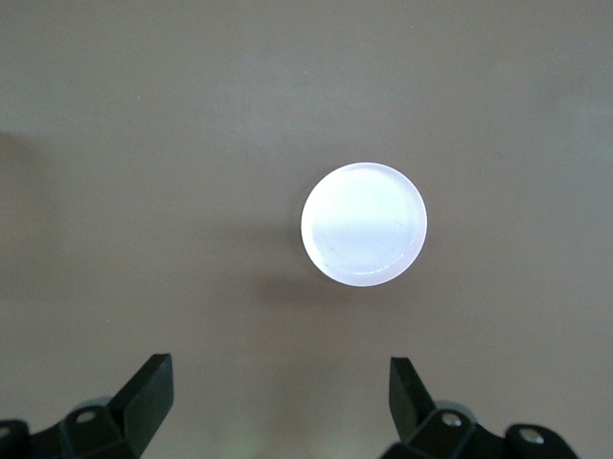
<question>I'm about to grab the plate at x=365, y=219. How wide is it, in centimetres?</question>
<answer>18.6 centimetres</answer>
